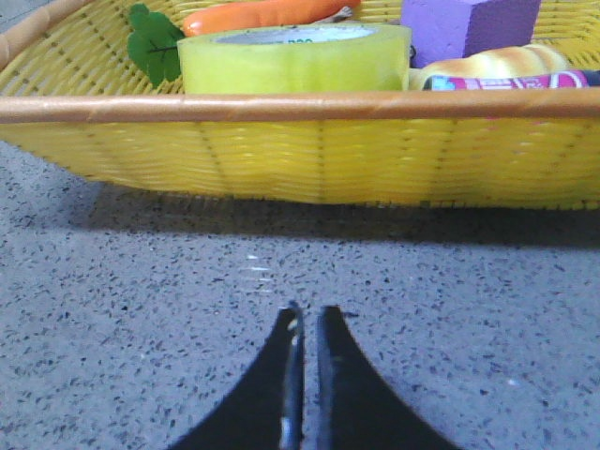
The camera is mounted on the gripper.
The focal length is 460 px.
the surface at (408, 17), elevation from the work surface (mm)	45
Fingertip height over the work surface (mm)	39
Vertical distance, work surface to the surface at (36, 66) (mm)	53
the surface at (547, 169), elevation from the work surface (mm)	39
